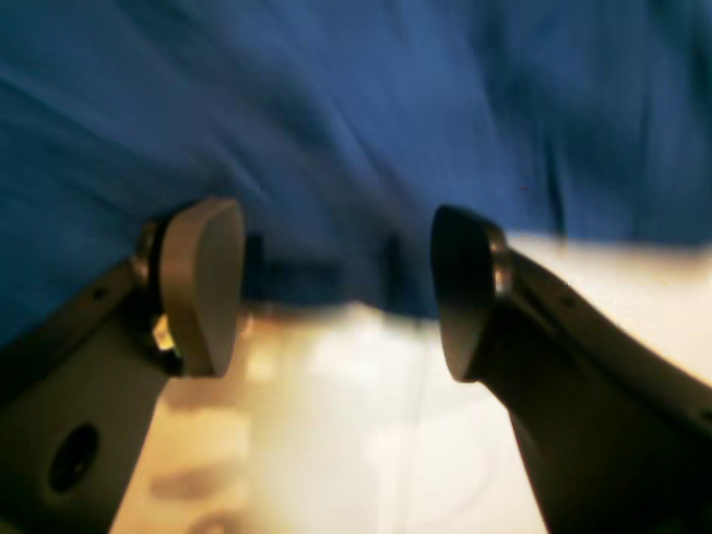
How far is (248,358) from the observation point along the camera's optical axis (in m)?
0.21

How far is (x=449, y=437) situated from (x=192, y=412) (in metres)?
0.14

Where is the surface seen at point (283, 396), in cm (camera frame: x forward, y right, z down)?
(21.6, -3.9, 6.9)

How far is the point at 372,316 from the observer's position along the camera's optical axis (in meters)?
0.21

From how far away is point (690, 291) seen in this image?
0.22 m

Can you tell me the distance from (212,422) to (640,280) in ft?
0.78

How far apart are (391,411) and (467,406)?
4.1cm

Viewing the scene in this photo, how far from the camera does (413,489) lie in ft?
0.75

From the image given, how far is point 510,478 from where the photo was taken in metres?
0.23

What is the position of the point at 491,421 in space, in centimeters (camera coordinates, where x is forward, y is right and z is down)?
(22.6, 7.3, 8.4)

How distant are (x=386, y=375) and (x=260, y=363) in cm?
6.7

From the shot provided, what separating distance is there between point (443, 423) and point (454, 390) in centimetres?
1.9

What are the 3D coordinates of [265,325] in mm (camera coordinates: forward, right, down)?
(208, -47, 30)

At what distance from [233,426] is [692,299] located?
25.4cm

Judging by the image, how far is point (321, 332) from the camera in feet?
0.69

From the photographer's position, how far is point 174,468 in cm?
21.7

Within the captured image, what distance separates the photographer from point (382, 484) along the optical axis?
0.747 feet

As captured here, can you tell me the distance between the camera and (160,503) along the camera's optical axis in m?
0.22
